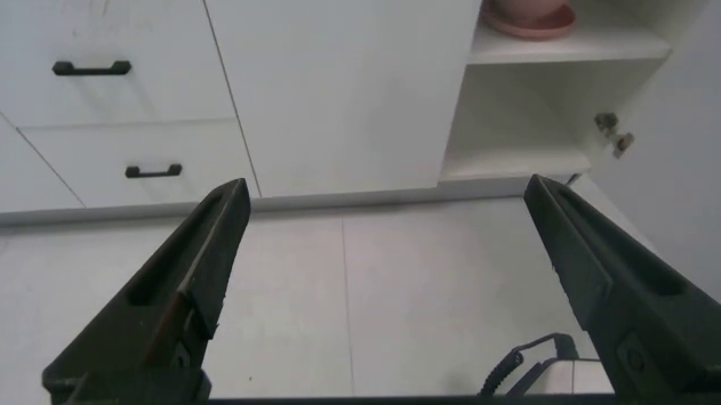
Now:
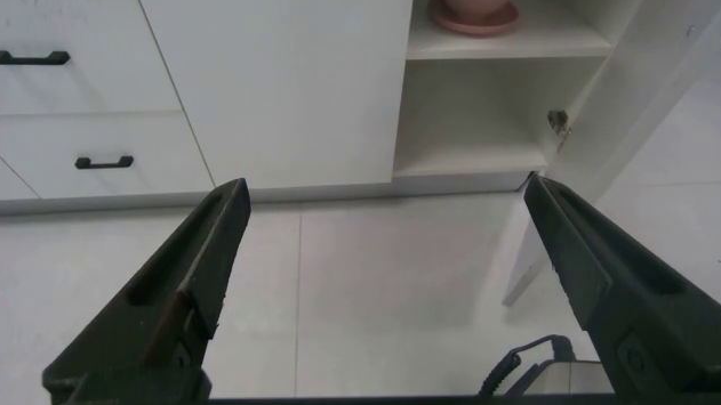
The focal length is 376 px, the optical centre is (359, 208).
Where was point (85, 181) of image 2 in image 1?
[131, 190]
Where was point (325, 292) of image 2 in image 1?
[374, 300]
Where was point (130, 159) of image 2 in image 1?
[179, 167]
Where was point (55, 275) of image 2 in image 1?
[101, 285]
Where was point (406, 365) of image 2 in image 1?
[463, 373]
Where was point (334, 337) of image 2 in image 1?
[388, 345]
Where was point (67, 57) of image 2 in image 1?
[129, 67]
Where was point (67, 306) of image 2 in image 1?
hidden
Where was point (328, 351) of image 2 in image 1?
[384, 360]
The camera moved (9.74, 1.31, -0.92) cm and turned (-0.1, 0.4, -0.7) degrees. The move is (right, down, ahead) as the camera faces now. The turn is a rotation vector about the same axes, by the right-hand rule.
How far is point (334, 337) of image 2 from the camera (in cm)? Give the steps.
Same point in image 1: (388, 345)
Lens distortion: small
Without the rotation = (388, 345) rotated by (0.1, -0.4, 0.7) degrees = (384, 345)
Disparity in x = 384 - 334 = 50 px
Pixels from centre = 384 - 359 = 25 px
Depth = (focal length * move right - pixels from centre * move ahead) / disparity = (376 * 9.74 - 25 * (-0.92)) / 50 = (3662.24 - (-23)) / 50 = 3685.24 / 50 = 73.7 cm
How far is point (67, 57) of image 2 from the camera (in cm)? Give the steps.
Same point in image 1: (129, 67)
Lens distortion: small
Without the rotation = (129, 67) rotated by (0.1, -0.4, 0.7) degrees = (127, 63)
Disparity in x = 127 - 67 = 60 px
Pixels from centre = 127 - 359 = -232 px
Depth = (focal length * move right - pixels from centre * move ahead) / disparity = (376 * 9.74 - (-232) * (-0.92)) / 60 = (3662.24 - 213.44) / 60 = 3448.8 / 60 = 57.5 cm
